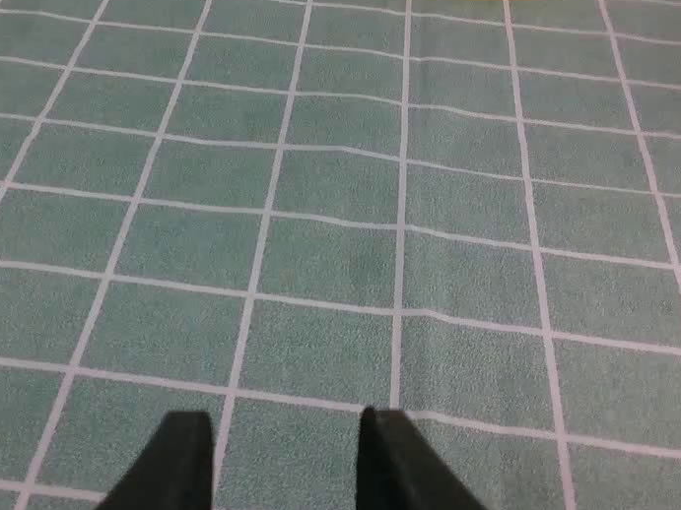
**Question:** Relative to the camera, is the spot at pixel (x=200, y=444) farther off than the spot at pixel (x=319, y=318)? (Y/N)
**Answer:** N

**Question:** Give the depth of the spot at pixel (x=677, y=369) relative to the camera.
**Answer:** 29.2 centimeters

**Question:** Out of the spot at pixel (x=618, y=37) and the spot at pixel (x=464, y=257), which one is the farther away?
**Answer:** the spot at pixel (x=618, y=37)

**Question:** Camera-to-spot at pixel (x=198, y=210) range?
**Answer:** 31.7 centimeters

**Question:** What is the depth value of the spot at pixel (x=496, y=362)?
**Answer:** 28.4 centimeters

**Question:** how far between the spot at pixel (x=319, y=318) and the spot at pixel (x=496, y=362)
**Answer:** 5.6 centimeters

